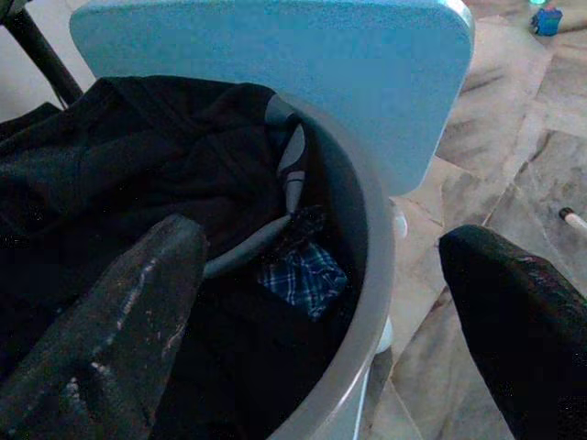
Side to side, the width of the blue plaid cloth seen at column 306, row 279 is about 0.049 meters.
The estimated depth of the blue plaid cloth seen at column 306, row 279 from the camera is 0.262 meters.
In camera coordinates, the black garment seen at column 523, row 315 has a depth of 0.069 meters.
